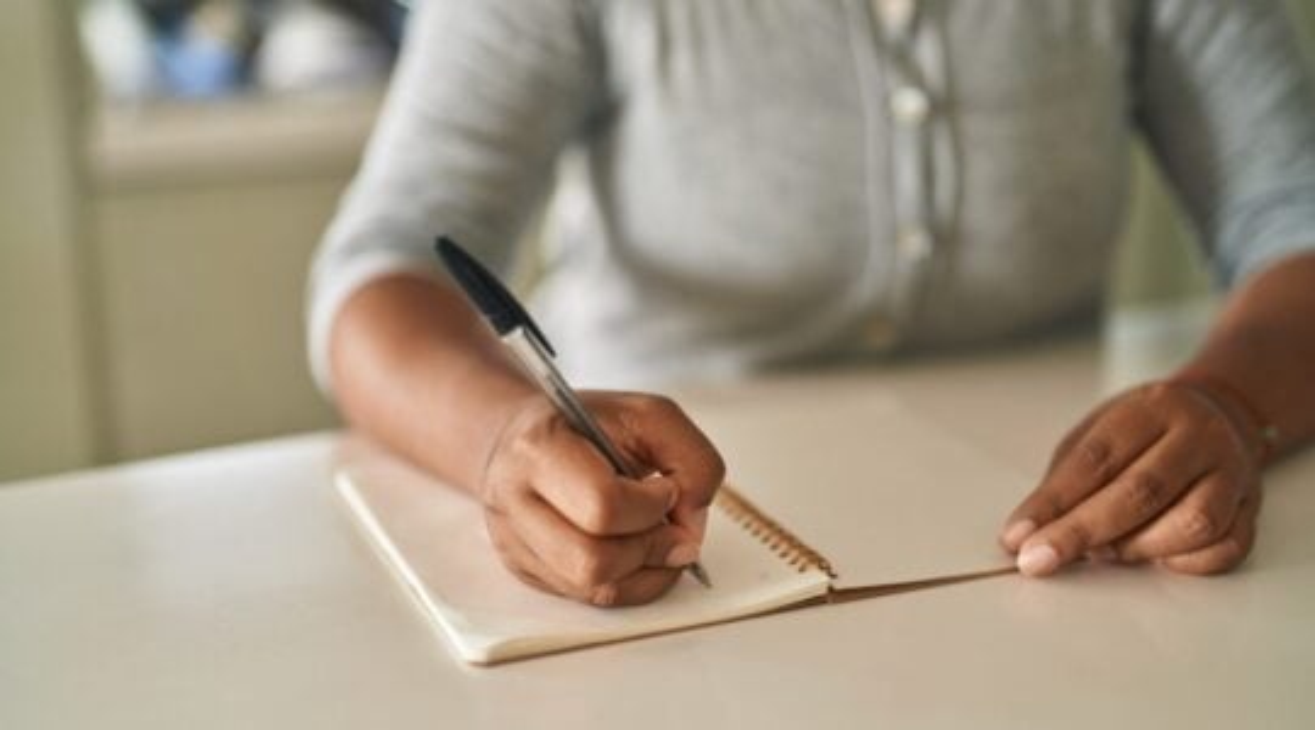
Give your best guess for how wide the black ballpoint pen seen at (534, 356) is.
=> 1.1 cm.
Any idea how wide the pen barrel seen at (566, 397) is?
=> 0.8 cm.
dist the open notebook seen at (756, 538) to the black ballpoint pen seen at (534, 356)?
1) 3.2 cm
2) 10.3 cm
3) 18.6 cm
4) 5.7 cm
=> 2
What is the longest dimension of the black ballpoint pen seen at (534, 356)?
1) 14.4 cm
2) 9.9 cm
3) 6.8 cm
4) 4.7 cm
=> 1
